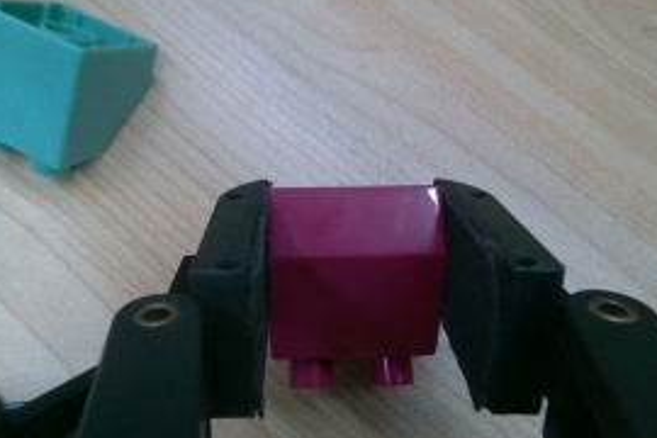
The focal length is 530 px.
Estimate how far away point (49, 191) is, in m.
0.131
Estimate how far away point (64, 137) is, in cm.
11.7
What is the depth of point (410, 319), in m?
0.085
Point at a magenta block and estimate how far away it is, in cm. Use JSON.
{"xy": [354, 237], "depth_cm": 8.2}
